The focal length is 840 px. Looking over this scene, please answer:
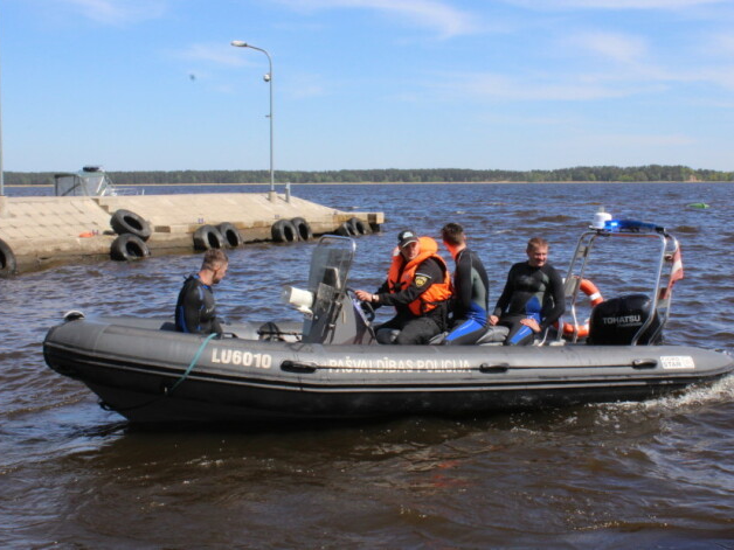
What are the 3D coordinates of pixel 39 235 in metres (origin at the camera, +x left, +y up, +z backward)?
(7.25, 0.88, -18.53)

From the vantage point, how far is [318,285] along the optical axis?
6.69 metres

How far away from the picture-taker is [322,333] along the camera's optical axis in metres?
6.61

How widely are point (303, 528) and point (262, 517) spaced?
0.95ft

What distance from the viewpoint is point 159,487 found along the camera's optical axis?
541 cm

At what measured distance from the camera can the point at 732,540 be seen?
467 cm

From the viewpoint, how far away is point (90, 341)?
593cm

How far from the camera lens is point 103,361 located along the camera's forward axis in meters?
5.89

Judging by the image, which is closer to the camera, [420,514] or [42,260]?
[420,514]

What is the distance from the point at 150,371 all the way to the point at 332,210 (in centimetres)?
2373

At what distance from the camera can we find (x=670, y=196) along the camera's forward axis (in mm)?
68487

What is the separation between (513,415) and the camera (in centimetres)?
683

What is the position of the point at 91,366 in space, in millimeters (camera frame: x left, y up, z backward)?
(1948, -645, -5929)

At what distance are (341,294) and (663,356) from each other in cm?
280

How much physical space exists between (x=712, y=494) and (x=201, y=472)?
334 cm

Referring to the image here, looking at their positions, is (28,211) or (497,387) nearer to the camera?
(497,387)

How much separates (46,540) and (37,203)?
56.9ft

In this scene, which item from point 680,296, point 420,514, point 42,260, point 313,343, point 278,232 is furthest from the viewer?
point 278,232

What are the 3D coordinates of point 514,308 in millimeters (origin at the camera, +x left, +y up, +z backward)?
(-1298, -298, -7337)

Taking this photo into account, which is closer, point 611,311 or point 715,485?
point 715,485

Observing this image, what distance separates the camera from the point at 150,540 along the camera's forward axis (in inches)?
183

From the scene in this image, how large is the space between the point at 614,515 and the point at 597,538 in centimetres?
37

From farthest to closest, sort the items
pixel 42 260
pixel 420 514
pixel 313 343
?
pixel 42 260
pixel 313 343
pixel 420 514
